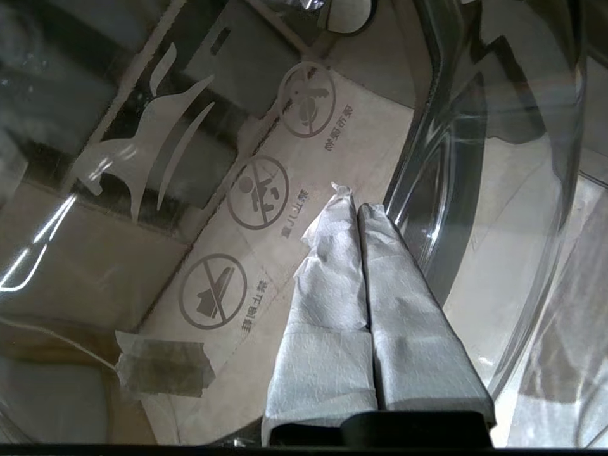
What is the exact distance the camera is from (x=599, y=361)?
1.858 ft

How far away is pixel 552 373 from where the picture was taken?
599mm

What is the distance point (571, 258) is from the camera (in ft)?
2.069

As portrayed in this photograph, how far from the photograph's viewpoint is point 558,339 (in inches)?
23.98

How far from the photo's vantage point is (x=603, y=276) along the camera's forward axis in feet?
1.951

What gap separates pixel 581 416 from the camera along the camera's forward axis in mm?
561

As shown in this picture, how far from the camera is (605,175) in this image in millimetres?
565

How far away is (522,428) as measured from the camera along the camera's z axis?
60.4 cm
